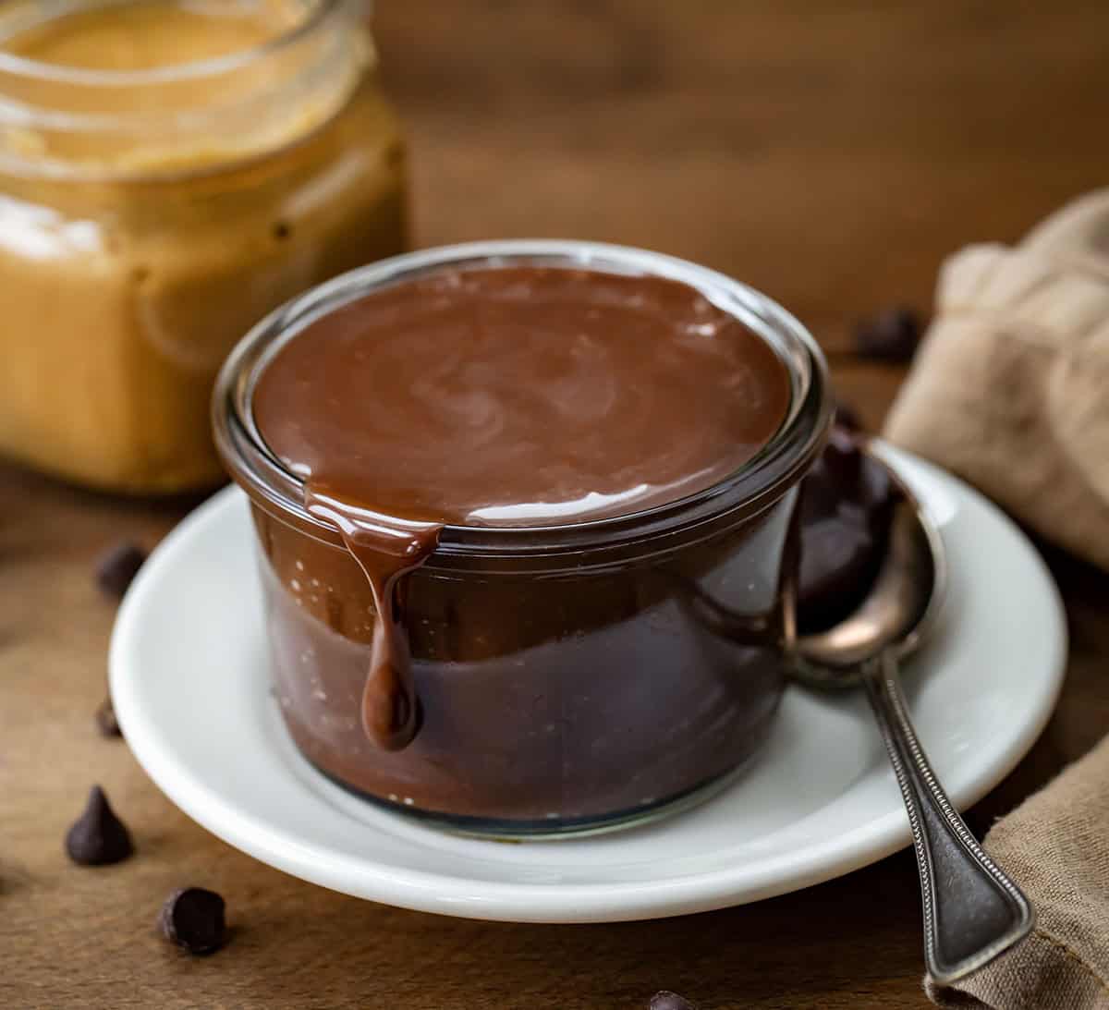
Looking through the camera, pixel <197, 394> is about 0.439 m away.
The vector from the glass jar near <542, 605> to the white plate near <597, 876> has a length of 0.039 m.
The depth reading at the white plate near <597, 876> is 0.335 m.
